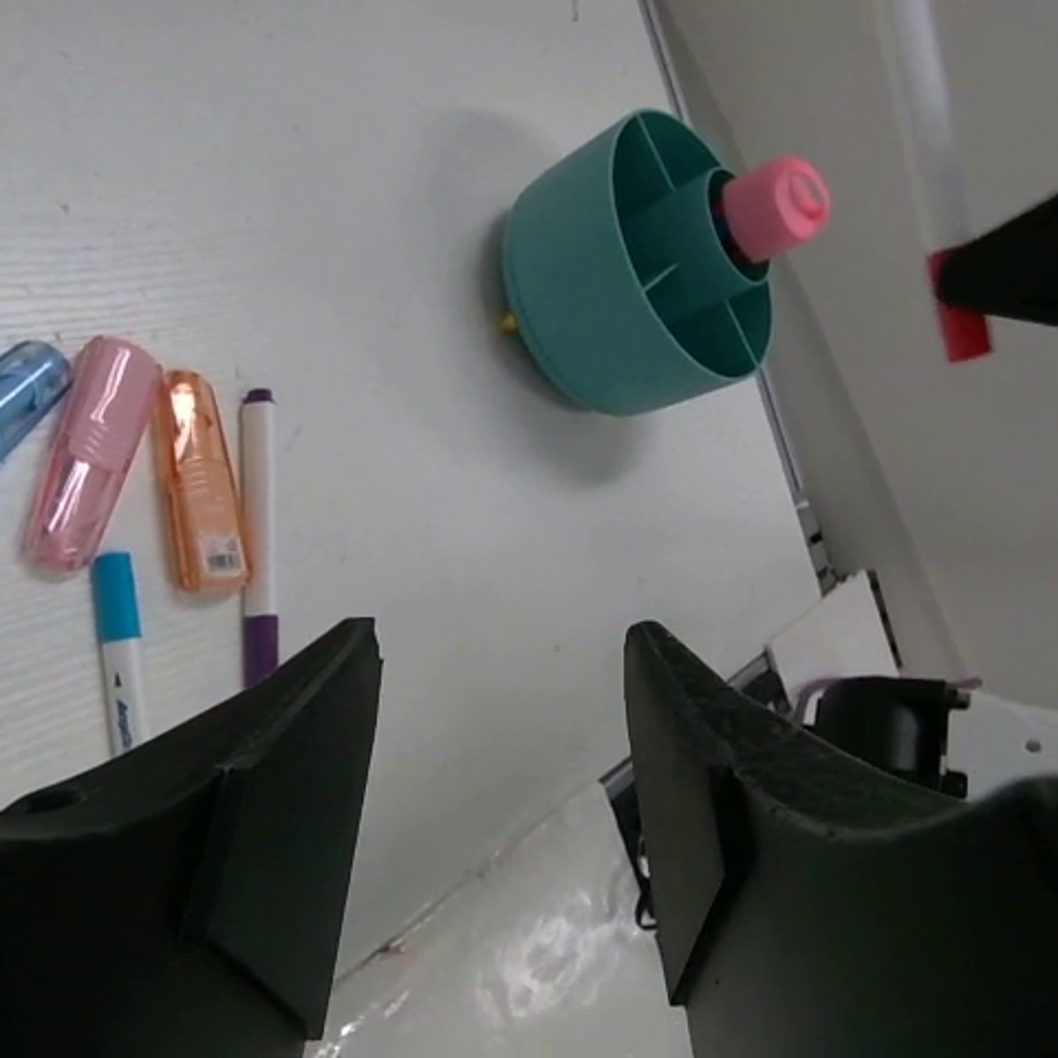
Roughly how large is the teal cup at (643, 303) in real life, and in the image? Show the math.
Physical size ~ 13.7 cm
Edges: (586, 143), (679, 403)
Size in pixels = sqrt((679 - 586)**2 + (403 - 143)**2) = 276 px
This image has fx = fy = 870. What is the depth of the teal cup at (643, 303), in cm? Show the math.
Distance = focal length * physical size / size in pixels = 870 * 13.7 / 276 = 43.2 cm
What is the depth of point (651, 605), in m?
0.523
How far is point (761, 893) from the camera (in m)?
0.062
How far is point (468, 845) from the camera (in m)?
0.388
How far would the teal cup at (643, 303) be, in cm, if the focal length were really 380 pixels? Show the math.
Distance = focal length * physical size / size in pixels = 380 * 13.7 / 276 = 18.9 cm
